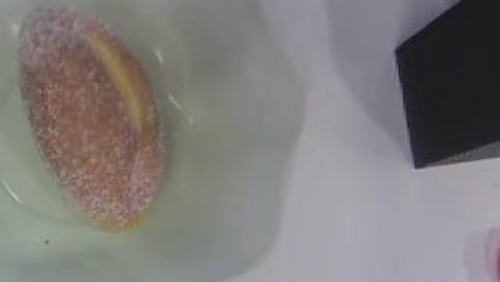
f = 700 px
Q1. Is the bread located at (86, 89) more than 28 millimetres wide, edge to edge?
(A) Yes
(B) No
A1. (A)

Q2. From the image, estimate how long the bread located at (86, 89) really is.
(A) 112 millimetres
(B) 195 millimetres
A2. (A)

